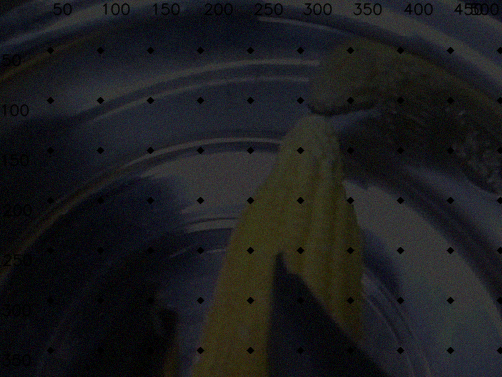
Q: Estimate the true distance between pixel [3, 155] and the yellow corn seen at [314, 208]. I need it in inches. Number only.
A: 4.4
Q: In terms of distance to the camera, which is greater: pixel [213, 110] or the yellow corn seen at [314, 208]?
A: pixel [213, 110]
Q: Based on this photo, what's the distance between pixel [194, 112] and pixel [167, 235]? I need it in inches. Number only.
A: 1.9
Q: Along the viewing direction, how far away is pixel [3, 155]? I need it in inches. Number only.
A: 7.9
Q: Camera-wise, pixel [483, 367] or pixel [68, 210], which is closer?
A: pixel [483, 367]
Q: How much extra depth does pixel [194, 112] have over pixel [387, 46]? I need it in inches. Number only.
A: 1.8
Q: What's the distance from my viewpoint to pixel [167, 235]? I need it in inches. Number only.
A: 9.3
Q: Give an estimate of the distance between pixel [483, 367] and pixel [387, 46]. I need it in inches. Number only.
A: 3.8
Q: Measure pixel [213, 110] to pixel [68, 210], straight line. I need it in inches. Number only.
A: 2.5
